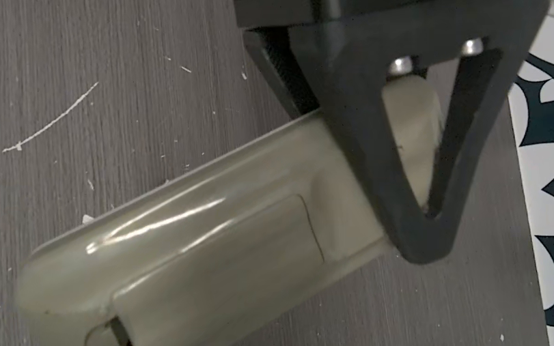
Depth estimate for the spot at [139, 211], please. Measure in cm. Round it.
Depth: 12 cm.
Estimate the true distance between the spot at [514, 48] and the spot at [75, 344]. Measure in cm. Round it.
13 cm
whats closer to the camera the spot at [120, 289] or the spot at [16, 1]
The closer one is the spot at [120, 289].
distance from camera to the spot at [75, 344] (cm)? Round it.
It's roughly 12 cm from the lens.
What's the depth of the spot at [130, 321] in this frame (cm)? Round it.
It's 12 cm away.
